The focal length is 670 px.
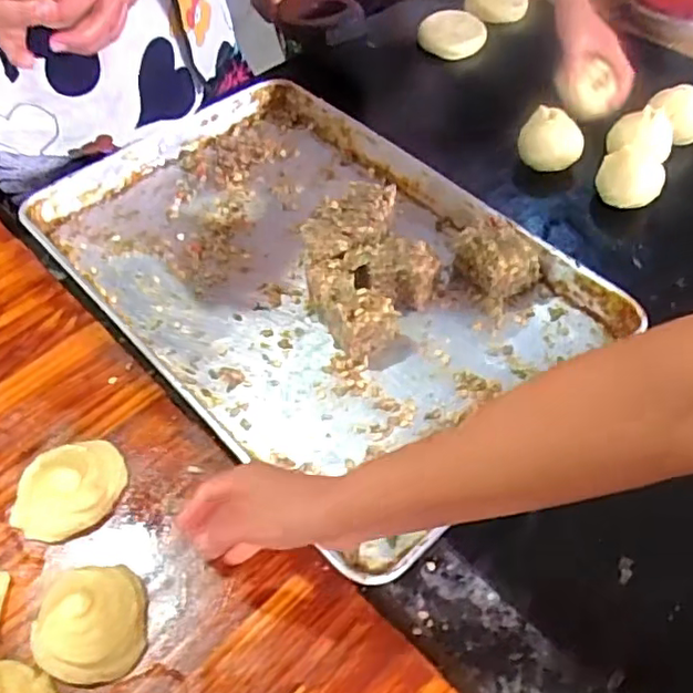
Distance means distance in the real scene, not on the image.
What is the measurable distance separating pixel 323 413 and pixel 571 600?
0.906ft

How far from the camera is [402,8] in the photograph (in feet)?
3.715

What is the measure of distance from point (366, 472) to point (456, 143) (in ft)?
2.041

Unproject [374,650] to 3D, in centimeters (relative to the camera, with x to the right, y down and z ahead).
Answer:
(2.1, 22.6, 49.8)

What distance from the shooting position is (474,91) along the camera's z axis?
1.074 metres

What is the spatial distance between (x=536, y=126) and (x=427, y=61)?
0.282 meters

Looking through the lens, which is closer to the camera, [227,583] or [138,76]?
[227,583]

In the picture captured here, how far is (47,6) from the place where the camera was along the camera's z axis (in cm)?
51.2

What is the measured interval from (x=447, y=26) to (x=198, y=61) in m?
0.414

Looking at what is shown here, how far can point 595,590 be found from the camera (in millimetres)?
564

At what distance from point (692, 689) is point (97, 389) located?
56.8 cm

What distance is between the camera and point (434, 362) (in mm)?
695

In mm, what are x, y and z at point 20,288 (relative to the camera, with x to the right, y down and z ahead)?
(-346, -62, 709)

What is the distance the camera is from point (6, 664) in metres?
0.492

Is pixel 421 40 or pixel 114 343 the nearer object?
pixel 114 343

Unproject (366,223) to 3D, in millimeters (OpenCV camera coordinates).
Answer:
(23, -137, 743)

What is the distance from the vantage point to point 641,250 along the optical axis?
0.789 m

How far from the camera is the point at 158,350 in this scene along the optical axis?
2.301 feet

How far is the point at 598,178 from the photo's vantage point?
2.734ft

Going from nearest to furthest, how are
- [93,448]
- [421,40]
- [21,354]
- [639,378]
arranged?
[639,378] < [93,448] < [21,354] < [421,40]

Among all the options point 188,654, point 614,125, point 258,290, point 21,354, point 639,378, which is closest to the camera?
point 639,378

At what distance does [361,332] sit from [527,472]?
310mm

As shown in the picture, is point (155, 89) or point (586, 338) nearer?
point (586, 338)
